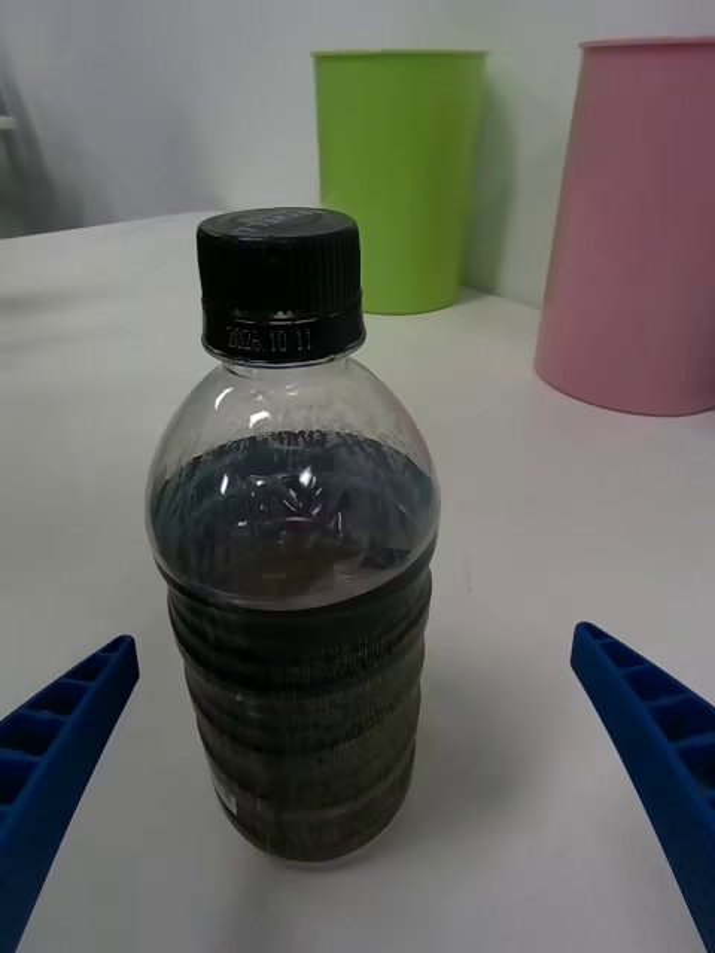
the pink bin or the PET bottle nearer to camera the PET bottle
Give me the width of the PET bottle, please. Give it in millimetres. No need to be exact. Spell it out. sixty-three millimetres
